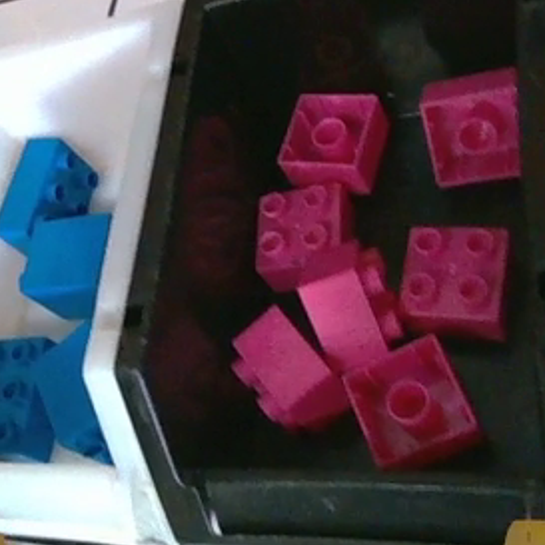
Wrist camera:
### Someone behind the camera is looking at the blue brick seen at (x=68, y=246). Which way should they turn their head to see the pink lego seen at (x=410, y=406), right or left?
right

### From a fixed spot the same distance from both, which of the pink lego seen at (x=410, y=406) or the black container seen at (x=446, y=2) would need more zoom to fill the frame?
the pink lego

### Tapping the pink lego seen at (x=410, y=406) on its left side as the camera sees it: will that move the pink lego seen at (x=410, y=406) away from the blue brick seen at (x=68, y=246)?
yes

### Picture a shutter sliding down over the image from the top. Which gets covered first: the blue brick seen at (x=68, y=246) or the pink lego seen at (x=410, y=406)?
the blue brick

### If a sorter got both items wrong, which would it have put in the 'large' bin: the black container seen at (x=446, y=2) or the pink lego seen at (x=410, y=406)?
the pink lego

